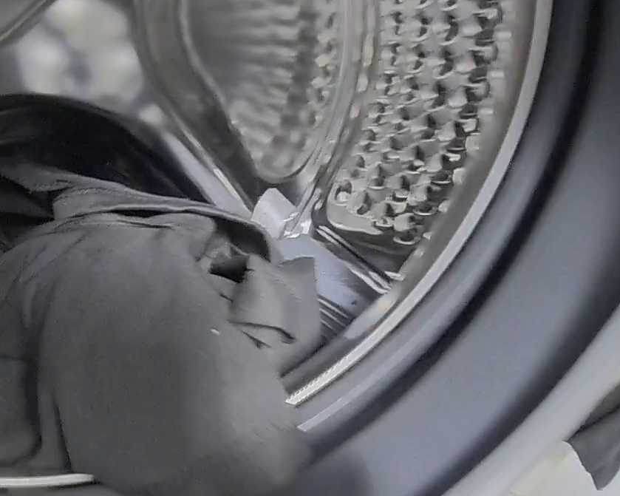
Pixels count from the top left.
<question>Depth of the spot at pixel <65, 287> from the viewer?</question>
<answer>Approximately 0.135m</answer>
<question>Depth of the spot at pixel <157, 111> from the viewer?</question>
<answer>Approximately 0.263m</answer>
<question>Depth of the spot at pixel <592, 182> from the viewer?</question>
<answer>Approximately 0.121m</answer>
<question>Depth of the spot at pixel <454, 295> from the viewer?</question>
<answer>Approximately 0.162m</answer>
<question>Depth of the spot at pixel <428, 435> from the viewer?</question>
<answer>Approximately 0.134m</answer>
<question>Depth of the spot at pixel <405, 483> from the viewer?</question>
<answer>Approximately 0.123m</answer>
